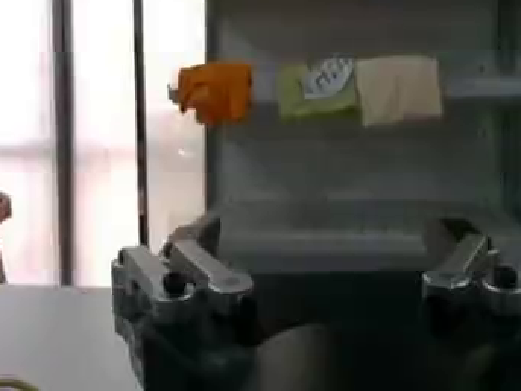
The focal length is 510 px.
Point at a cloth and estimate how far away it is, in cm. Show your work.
Location: (398, 79)
Edge pixels: (358, 94), (439, 82)
Apparent size = √((439 - 358)² + (94 - 82)²) = 82 px
Real size ≈ 18.9 cm
Depth = focal length × real size / apparent size = 510 × 18.9 / 82 = 117.5 cm
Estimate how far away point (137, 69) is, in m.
1.154
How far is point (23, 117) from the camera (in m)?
2.021
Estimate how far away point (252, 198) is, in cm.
160.1
